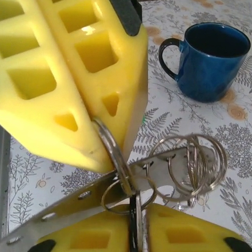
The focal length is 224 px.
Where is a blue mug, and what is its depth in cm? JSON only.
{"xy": [211, 61], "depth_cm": 28.0}
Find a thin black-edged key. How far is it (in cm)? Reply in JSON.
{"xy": [135, 239], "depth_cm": 7.4}
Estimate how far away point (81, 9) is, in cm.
6.6
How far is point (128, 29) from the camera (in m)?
0.066
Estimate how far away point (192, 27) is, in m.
0.317
